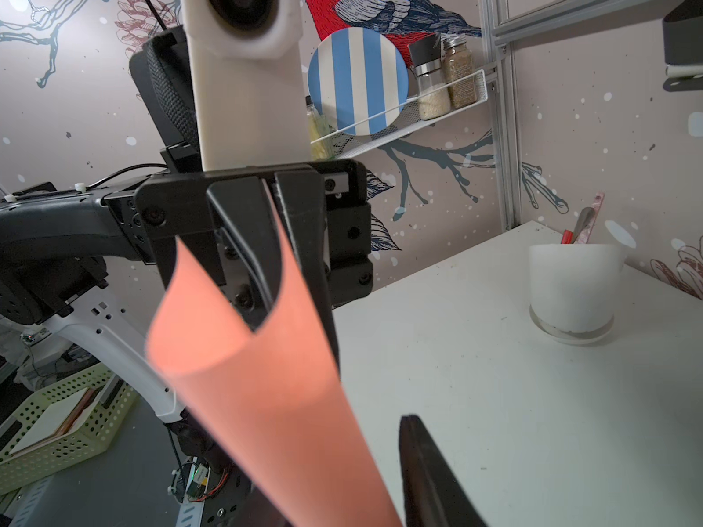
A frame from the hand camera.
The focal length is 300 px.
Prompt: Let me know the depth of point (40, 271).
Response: The camera is separated from point (40, 271) by 33.3cm.

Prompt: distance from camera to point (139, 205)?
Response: The distance between the lens and point (139, 205) is 11.5cm.

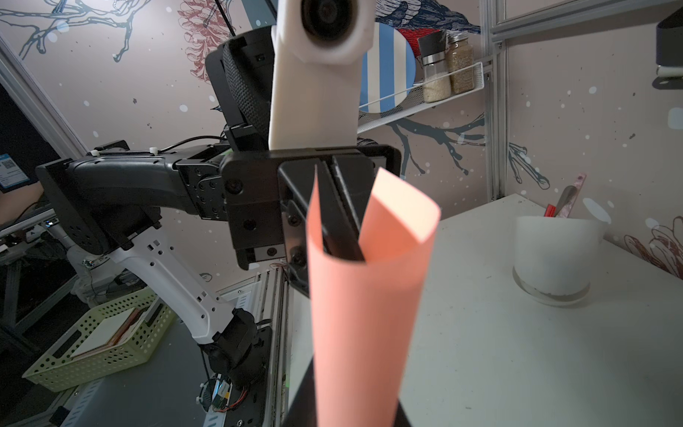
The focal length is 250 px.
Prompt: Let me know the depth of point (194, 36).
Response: The camera is separated from point (194, 36) by 54.9cm.

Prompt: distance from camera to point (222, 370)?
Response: The distance between the lens and point (222, 370) is 45.6cm.

